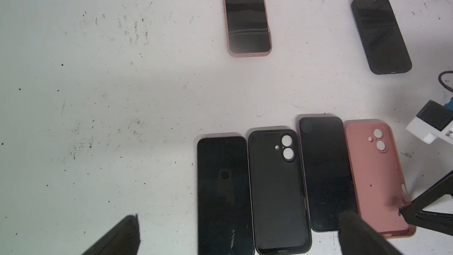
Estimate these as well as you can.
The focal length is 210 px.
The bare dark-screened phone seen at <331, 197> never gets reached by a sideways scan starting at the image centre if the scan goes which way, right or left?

left

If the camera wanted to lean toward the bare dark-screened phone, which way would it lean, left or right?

right

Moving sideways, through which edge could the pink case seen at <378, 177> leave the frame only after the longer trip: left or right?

left

